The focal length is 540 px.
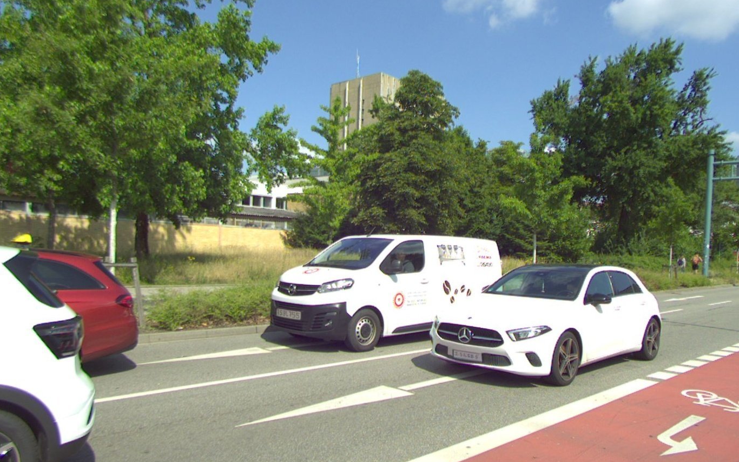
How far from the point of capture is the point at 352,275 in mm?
8283

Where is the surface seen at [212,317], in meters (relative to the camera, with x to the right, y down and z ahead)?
(-3.05, 1.61, 10.25)

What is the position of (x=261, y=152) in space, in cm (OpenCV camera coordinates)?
(-457, -317, 2267)

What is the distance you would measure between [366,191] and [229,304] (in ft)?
77.5

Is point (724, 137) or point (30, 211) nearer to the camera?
point (30, 211)

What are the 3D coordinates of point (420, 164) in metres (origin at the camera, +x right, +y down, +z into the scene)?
(2.79, -3.51, 29.80)

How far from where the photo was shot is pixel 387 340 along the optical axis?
932 centimetres

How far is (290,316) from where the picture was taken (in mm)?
8483

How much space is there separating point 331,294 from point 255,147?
597 inches

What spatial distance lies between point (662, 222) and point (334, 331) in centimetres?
2575

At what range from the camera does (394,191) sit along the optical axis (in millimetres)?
29846

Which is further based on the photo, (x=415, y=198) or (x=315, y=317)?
(x=415, y=198)

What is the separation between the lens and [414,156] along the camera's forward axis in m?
29.5

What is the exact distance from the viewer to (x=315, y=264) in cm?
935

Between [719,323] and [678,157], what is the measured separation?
116 feet

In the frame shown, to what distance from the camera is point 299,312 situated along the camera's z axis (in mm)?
8018

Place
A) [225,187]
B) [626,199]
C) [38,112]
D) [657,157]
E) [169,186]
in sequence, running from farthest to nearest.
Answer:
[626,199]
[657,157]
[225,187]
[169,186]
[38,112]

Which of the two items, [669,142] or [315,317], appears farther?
[669,142]

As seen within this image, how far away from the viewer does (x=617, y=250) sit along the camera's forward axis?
45.9 m

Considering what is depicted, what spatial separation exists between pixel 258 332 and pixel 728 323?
11.2 m

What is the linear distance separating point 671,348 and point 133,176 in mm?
12604

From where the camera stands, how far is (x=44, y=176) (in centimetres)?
1406

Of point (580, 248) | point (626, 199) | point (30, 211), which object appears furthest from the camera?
point (626, 199)
